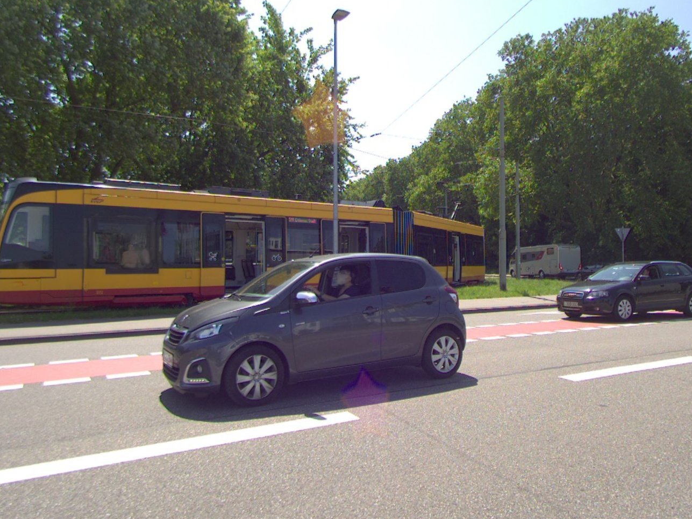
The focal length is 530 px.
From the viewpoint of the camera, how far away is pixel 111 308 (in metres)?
13.6

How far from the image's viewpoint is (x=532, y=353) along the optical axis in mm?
7626

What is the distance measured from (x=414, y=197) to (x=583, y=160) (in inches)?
1032

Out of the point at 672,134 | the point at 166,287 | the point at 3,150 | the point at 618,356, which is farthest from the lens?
the point at 672,134

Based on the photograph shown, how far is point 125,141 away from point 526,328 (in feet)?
66.0

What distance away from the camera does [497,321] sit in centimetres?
1192

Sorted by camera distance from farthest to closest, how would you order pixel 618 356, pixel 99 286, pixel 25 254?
pixel 99 286 → pixel 25 254 → pixel 618 356

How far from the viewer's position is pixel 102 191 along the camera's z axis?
46.4ft

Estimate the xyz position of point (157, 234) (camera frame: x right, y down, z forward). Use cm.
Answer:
(-526, -69, 1499)

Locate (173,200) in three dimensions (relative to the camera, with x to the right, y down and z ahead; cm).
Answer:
(-487, -162, 1520)

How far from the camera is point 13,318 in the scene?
12.4 m

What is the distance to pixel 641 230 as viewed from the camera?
4146cm

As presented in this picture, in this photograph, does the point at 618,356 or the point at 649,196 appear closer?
the point at 618,356

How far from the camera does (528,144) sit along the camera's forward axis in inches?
1815

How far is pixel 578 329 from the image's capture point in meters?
10.1

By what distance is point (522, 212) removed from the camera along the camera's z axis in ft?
145

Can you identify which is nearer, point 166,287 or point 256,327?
point 256,327

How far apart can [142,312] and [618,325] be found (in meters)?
11.1

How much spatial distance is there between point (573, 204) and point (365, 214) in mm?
30160

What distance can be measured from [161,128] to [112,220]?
9.96m

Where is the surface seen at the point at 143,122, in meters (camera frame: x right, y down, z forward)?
(-10.90, -7.09, 28.81)

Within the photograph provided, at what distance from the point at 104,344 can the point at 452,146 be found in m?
66.2

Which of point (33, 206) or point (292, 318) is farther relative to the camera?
point (33, 206)
